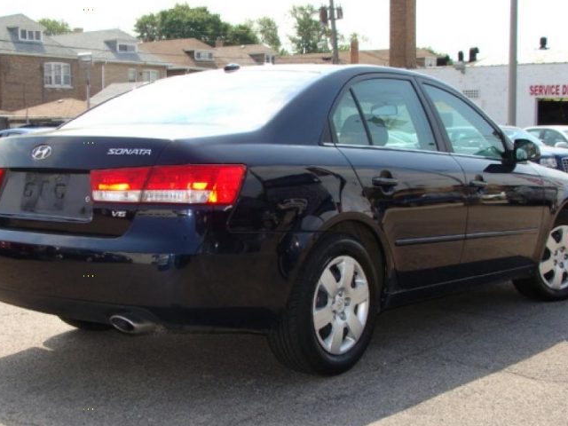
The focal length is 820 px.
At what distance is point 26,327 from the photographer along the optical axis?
5.24 meters

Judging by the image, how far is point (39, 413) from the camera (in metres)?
3.71

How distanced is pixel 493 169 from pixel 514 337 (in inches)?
43.7

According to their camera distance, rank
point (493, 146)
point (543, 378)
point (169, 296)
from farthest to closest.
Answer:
point (493, 146) → point (543, 378) → point (169, 296)

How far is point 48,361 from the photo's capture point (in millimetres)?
4546

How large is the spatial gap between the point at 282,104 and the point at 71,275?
1360 millimetres

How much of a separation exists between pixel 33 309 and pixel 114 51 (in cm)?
6164

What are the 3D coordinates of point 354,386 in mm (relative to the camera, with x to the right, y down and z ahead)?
(357, 879, 4162)

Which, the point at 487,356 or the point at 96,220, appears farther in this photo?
the point at 487,356

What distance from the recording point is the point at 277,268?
3.79 m

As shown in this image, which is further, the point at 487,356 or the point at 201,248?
the point at 487,356

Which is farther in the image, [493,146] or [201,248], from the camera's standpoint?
[493,146]

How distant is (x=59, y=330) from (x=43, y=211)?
1572 mm

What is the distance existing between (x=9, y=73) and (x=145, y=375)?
5351 centimetres

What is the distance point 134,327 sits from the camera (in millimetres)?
3631

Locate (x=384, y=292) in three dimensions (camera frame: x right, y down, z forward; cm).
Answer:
(56, 44, 460)

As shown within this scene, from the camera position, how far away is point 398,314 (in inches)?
231

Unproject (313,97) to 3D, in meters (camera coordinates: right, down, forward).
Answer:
(0.15, -0.60, 4.29)

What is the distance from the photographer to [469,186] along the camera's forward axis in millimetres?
5156

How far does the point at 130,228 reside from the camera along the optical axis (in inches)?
142

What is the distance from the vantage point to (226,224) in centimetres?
361

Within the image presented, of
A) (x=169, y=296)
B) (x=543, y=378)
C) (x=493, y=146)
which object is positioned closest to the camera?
(x=169, y=296)

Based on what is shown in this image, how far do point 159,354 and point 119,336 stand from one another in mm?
467
